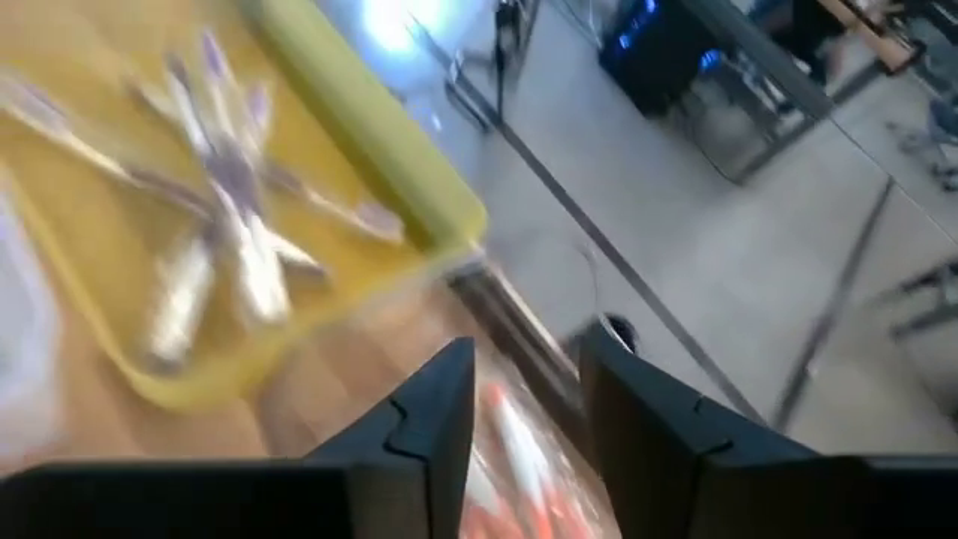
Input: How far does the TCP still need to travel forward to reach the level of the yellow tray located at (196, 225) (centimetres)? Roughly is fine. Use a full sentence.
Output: The forward distance from the fingertips along the gripper's axis to the yellow tray located at (196, 225) is 15 centimetres.
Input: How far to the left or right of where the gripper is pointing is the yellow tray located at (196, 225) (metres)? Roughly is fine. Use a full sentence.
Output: Measured sideways from the fingers, the position of the yellow tray located at (196, 225) is 0.17 metres left.
